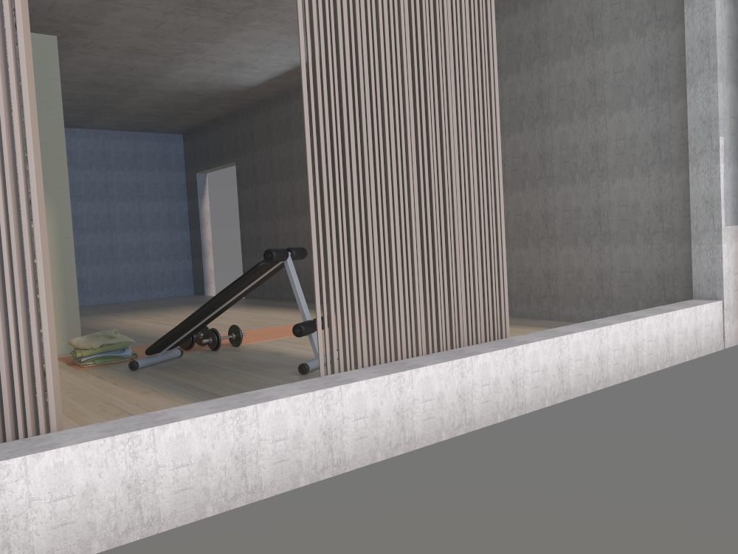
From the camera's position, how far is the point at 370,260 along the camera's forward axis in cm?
265

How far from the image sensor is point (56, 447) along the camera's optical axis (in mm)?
1746

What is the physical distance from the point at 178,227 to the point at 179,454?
979 cm

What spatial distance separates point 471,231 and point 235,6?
11.6ft

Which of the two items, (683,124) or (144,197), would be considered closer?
(683,124)

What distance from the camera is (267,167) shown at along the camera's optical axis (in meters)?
9.09

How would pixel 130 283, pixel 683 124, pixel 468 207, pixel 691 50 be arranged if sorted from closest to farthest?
pixel 468 207 → pixel 691 50 → pixel 683 124 → pixel 130 283

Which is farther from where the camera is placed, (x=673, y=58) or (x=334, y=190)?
(x=673, y=58)

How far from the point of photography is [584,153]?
5.17m

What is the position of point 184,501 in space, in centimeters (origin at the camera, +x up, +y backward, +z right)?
(-67, -195, -55)

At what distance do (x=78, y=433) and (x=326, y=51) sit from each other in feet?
5.32

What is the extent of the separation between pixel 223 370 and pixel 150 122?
7053 millimetres

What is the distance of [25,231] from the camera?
1870 mm

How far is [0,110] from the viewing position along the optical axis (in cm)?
183

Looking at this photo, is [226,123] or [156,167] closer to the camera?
[226,123]

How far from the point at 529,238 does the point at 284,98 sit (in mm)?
4348

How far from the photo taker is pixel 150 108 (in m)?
9.13

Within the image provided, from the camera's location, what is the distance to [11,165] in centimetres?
186

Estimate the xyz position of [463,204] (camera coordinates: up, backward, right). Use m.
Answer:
(0.33, -2.97, 0.43)

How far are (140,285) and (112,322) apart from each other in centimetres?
349

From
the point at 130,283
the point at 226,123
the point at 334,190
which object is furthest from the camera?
the point at 130,283

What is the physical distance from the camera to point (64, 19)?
18.1ft

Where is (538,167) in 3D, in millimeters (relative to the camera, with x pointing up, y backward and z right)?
(926, -5524, 1431)
